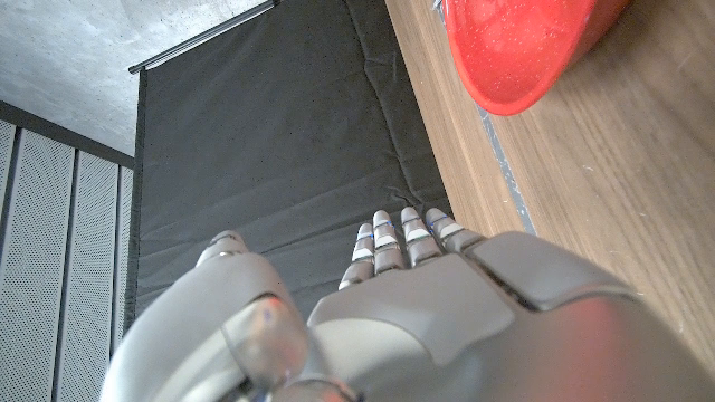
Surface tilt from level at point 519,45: 57°
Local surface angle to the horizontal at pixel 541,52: 43°
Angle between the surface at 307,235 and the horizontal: 88°
